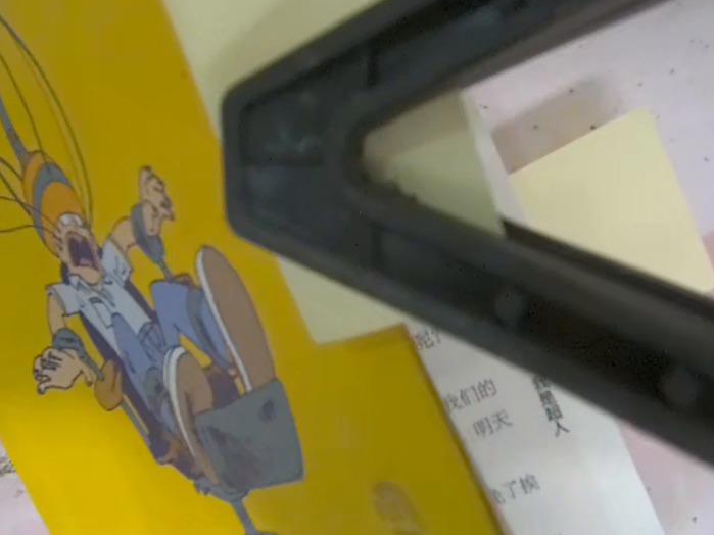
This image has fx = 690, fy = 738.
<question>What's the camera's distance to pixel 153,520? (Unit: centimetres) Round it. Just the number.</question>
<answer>16</answer>
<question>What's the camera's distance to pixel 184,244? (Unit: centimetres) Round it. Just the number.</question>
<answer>11</answer>
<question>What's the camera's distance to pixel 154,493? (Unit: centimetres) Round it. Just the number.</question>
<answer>15</answer>
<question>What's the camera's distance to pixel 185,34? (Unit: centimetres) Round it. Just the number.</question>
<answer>8</answer>
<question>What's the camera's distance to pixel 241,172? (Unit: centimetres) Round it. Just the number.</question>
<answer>8</answer>
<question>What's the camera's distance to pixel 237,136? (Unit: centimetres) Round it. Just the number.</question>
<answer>7</answer>
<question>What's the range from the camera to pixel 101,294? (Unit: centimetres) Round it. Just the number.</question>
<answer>14</answer>
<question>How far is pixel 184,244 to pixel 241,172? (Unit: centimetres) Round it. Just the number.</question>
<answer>4</answer>
